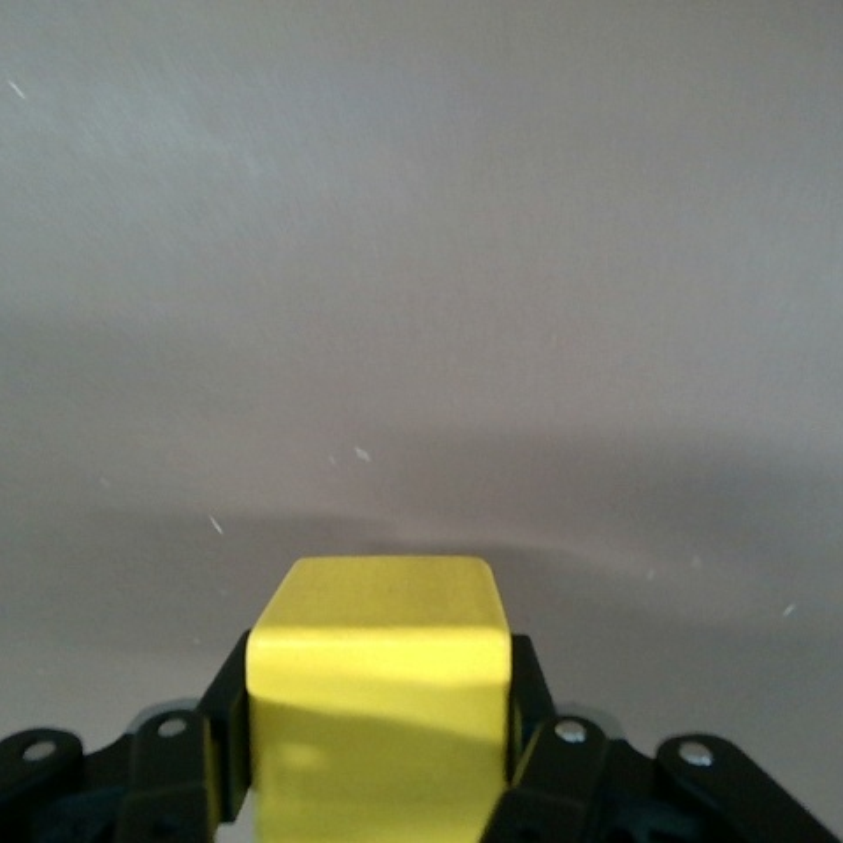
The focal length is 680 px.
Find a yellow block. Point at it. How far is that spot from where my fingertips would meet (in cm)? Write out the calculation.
Where the fingertips would meet: pixel (391, 671), depth ≈ 16.4 cm
Yellow block: pixel (380, 654), depth ≈ 12.8 cm
Forward = object depth − fingertip depth = 12.8 − 16.4 = -3.6 cm
Right of the fingertips ≈ 0.0 cm
Down from the fingertips ≈ -1.6 cm
Distance = √(forward² + right² + down²) = √((-3.6)² + 0.0² + (-1.6)²) = 3.9 cm
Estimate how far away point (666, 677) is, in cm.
23.0
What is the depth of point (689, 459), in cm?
21.6
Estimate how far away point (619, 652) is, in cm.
22.8
